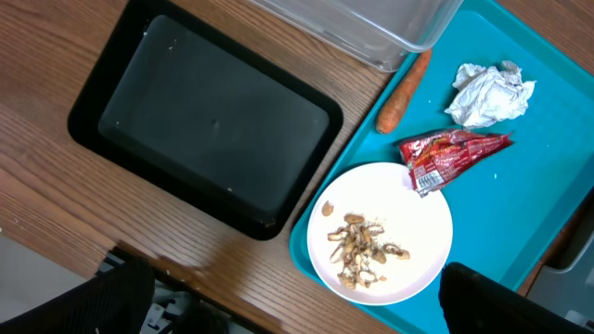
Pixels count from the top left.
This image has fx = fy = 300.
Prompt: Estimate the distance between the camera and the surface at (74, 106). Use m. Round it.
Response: 0.35 m

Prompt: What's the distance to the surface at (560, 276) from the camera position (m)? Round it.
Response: 0.39 m

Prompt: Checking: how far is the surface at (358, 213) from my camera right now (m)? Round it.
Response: 0.39 m

